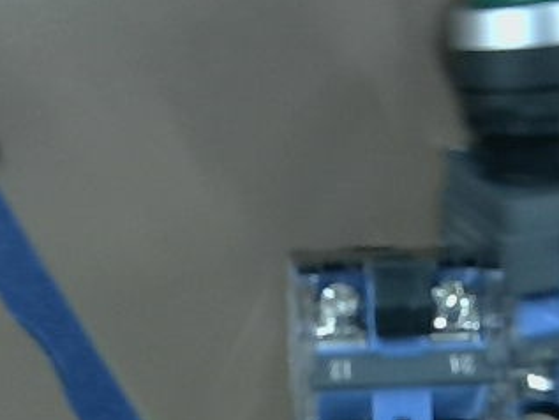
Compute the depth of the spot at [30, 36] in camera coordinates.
About 5.8 inches from the camera.
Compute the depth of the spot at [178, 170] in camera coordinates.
About 6.0 inches from the camera.
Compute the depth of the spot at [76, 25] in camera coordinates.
About 5.8 inches from the camera.
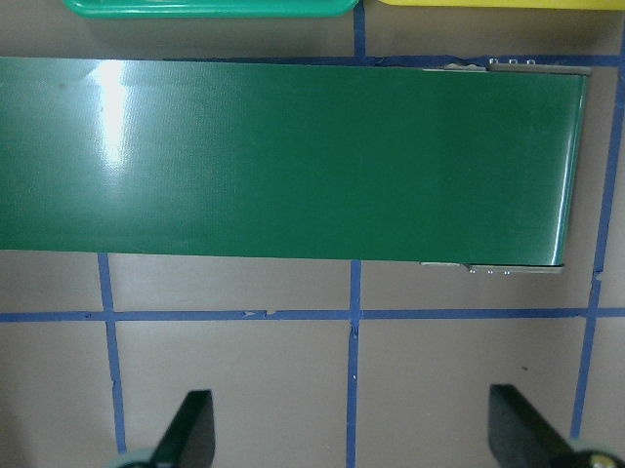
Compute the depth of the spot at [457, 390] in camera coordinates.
About 18.7 inches from the camera.
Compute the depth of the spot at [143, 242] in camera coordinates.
About 14.4 inches from the camera.
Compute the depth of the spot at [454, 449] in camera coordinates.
About 19.3 inches from the camera.
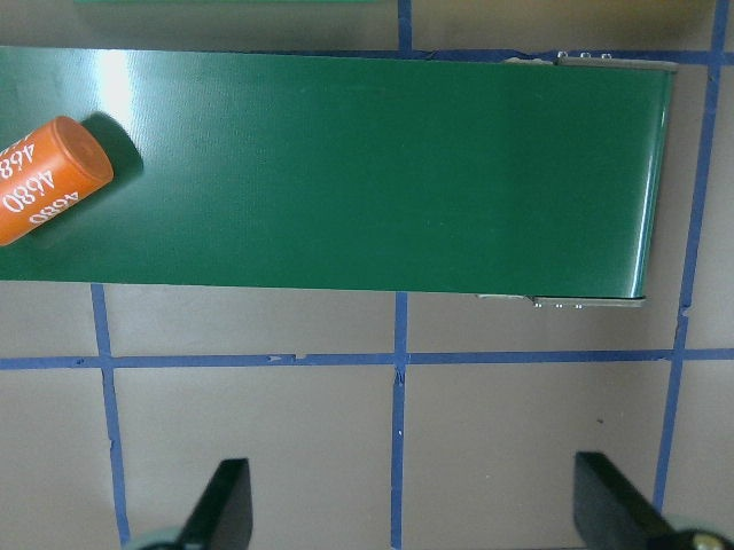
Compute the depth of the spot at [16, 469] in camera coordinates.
About 18.3 inches from the camera.
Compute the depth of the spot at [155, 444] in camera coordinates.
About 18.2 inches from the camera.
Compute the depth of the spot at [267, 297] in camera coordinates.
About 17.1 inches from the camera.
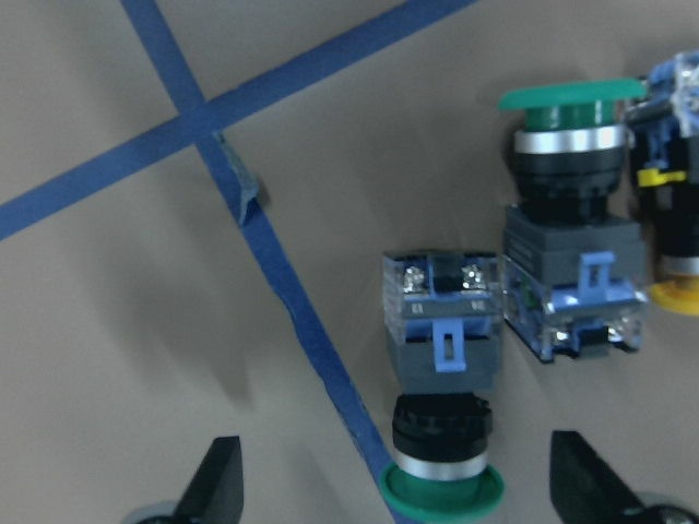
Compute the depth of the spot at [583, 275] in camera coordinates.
About 5.5 inches from the camera.
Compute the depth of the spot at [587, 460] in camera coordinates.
About 5.0 inches from the camera.
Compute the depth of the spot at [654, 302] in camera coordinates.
About 7.2 inches from the camera.
